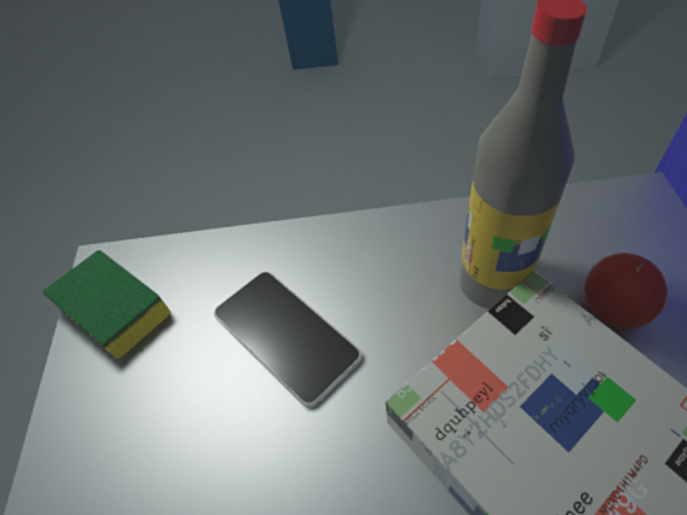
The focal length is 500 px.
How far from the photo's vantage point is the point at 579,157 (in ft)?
5.14

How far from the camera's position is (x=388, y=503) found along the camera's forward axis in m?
0.41

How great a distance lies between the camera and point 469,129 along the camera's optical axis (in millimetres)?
1696

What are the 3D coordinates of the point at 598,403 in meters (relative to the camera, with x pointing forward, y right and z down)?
(0.386, 0.207, 0.119)

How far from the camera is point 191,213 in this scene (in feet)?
5.20

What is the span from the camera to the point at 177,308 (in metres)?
0.55

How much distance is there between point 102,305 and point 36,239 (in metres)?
1.25

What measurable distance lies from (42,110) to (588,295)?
2069mm

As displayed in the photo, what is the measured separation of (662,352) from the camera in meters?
0.46

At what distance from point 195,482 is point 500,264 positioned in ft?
1.06

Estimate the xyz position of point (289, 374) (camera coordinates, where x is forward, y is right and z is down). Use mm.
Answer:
(484, -49, 110)

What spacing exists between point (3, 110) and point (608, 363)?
2226 mm

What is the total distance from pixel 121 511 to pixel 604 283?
464 mm

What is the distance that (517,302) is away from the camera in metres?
0.45

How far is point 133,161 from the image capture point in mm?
1750

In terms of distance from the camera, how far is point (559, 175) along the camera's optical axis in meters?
0.36

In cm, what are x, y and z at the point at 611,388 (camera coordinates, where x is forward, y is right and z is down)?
(39.1, 22.2, 10.9)
